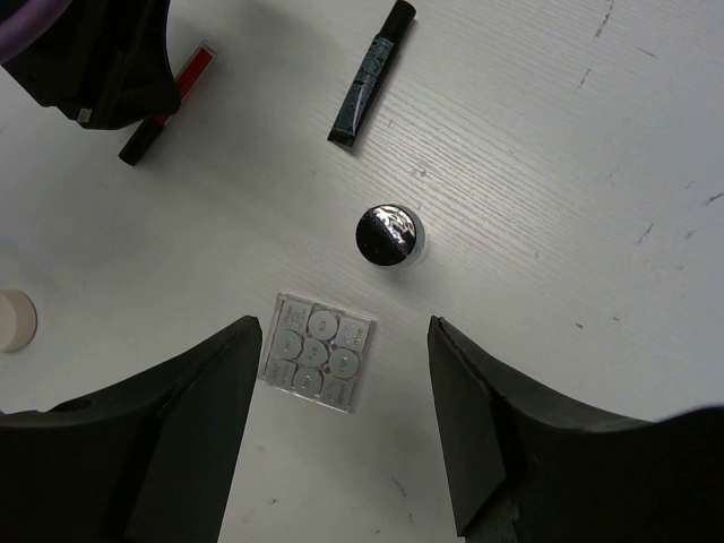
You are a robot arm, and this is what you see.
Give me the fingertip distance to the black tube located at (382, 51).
around 21.0 centimetres
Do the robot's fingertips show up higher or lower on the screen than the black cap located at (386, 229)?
lower
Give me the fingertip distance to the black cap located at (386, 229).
around 7.5 centimetres
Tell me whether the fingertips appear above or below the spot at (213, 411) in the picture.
above
